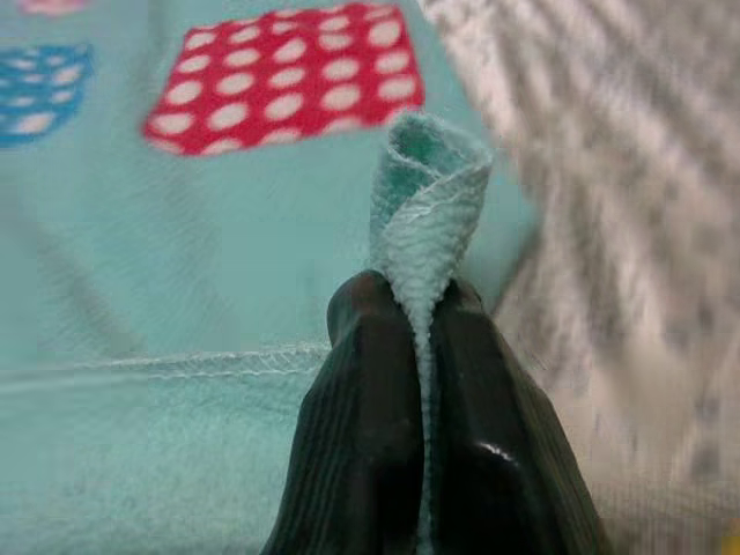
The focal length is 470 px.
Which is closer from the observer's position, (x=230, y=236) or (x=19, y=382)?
(x=19, y=382)

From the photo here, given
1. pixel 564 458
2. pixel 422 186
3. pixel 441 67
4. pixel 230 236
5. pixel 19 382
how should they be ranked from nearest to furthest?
pixel 564 458
pixel 422 186
pixel 19 382
pixel 230 236
pixel 441 67

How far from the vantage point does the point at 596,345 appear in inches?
5.12

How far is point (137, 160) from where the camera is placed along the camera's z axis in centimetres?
19.1

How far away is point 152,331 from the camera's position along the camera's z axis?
0.121 metres

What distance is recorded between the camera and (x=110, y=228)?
16.1 centimetres

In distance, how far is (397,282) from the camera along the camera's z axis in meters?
0.077

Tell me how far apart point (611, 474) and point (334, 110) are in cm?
17.0

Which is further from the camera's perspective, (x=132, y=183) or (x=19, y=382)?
(x=132, y=183)

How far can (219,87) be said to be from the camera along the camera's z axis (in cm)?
22.8

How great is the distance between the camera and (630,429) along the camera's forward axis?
115 millimetres

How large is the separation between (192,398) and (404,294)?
0.069 meters

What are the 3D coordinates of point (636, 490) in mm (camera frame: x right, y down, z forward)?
(60, 48, 106)

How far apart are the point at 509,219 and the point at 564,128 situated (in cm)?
6.5

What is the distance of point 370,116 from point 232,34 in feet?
0.397

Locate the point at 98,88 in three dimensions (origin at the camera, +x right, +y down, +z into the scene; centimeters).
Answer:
(-13.6, -9.5, 23.7)

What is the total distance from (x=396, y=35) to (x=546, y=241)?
15.7 centimetres

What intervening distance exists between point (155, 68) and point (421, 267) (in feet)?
0.766

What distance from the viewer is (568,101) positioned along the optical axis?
21.0 centimetres

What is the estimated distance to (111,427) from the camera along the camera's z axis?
0.367ft

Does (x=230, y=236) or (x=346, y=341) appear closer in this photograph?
(x=346, y=341)

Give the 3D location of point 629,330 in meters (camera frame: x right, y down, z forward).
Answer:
(0.073, 0.015, 0.133)

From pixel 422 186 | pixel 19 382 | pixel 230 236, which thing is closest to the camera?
pixel 422 186
